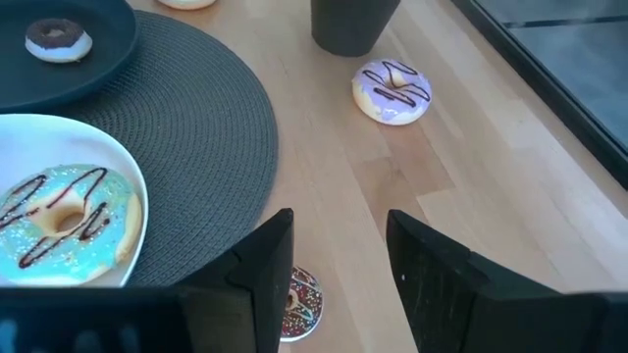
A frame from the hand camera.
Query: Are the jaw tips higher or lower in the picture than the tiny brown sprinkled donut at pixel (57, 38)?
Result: lower
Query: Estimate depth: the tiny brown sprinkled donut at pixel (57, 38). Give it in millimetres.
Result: 292 mm
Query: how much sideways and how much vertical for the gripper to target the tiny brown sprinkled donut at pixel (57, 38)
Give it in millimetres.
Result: 248 mm to the left, 73 mm up
